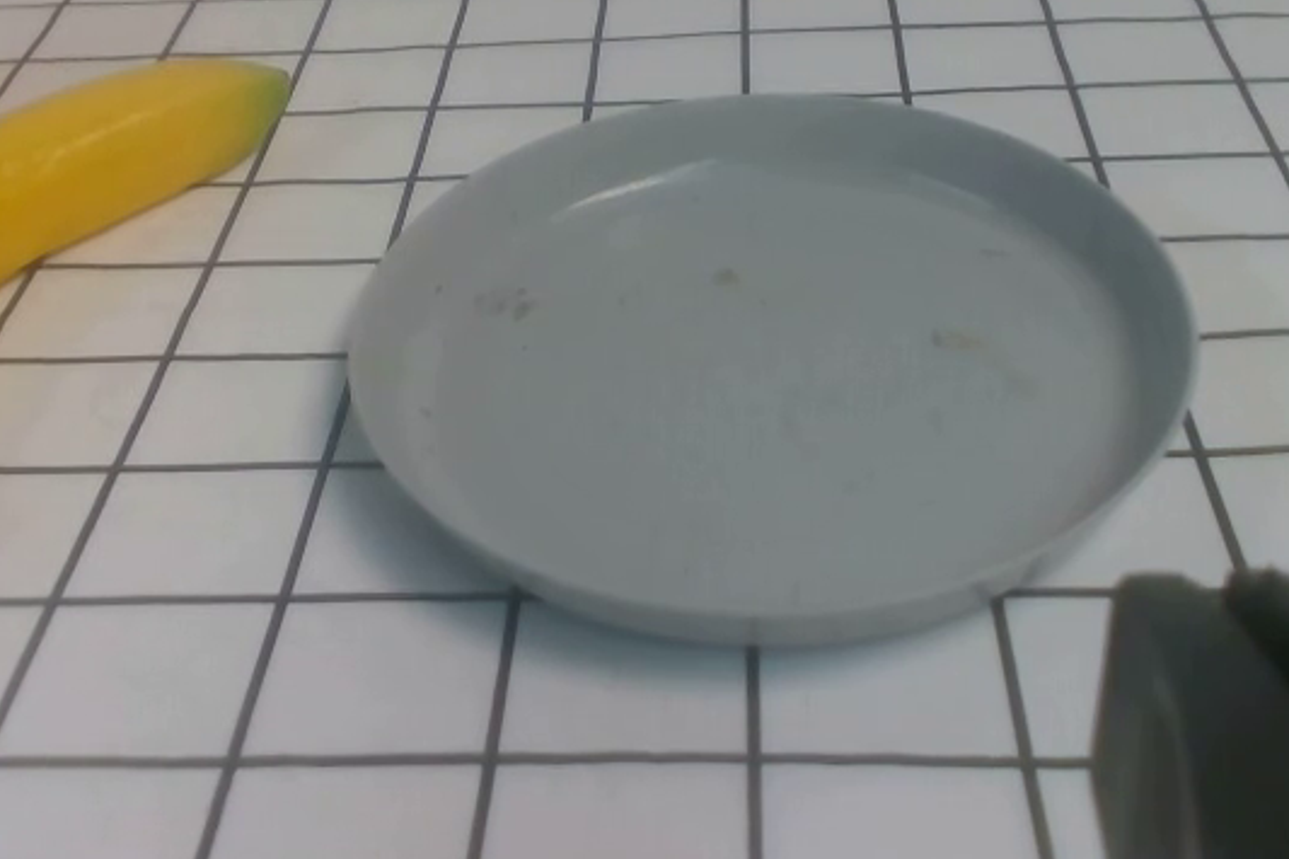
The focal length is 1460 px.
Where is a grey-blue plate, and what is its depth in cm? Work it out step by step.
Position in the image: (763, 349)
Endpoints: (347, 370), (1193, 370)
Size in the image = 1193 − 347 = 846 px
Physical size ≈ 18.3 cm
Distance from the camera = focal length × physical size ÷ size in the image = 1460 × 18.3 ÷ 846 = 31.6 cm
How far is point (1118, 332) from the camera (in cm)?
33.9
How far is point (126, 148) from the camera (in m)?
0.396
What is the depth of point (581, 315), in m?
0.363
